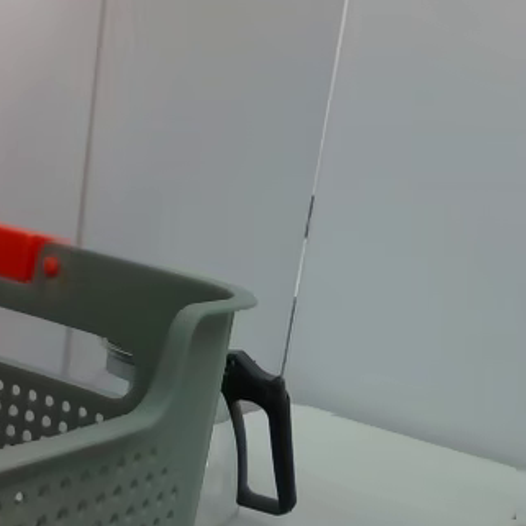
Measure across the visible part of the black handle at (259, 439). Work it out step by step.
Physical span ≈ 10.3 cm
Edge pixels: (253, 361), (266, 511)
Apparent span = √((266 - 253)² + (511 - 361)²) = 151 px
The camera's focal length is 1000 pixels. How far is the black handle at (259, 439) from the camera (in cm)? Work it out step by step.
Distance from the camera = focal length · physical span / apparent span = 1000 · 10.3 / 151 = 68.2 cm
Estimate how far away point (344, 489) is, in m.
0.805
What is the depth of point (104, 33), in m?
0.646
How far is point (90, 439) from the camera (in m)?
0.304
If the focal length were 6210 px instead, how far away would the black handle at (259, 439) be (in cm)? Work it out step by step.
Distance from the camera = focal length · physical span / apparent span = 6210 · 10.3 / 151 = 423.6 cm
